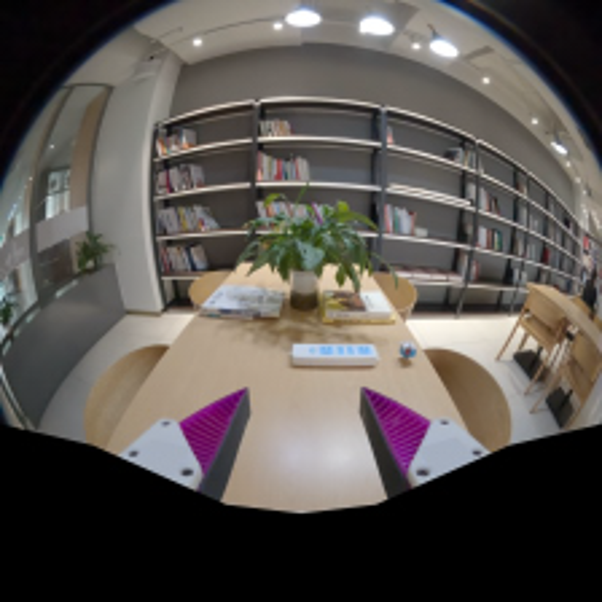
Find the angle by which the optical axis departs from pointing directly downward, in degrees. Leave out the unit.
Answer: 64
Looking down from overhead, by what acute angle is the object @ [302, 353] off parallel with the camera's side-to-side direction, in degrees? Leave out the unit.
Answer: 3
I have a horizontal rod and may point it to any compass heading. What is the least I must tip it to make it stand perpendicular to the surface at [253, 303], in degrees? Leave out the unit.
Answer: 89
